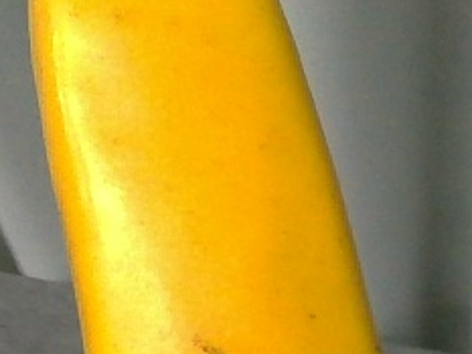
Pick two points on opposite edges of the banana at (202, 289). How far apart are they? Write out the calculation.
Actual span ~ 2.9 cm
Edge pixels: (78, 303), (360, 273)
Span in pixels = sqrt((360 - 78)**2 + (303 - 273)**2) = 284 px
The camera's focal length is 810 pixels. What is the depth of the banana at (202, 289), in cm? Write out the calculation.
Distance = focal length * actual span / span in pixels = 810 * 2.9 / 284 = 8.3 cm
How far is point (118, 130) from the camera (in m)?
0.083
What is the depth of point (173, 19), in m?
0.086
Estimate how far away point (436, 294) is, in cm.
42.1
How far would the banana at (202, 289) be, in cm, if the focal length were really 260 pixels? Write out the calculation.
Distance = focal length * actual span / span in pixels = 260 * 2.9 / 284 = 2.7 cm
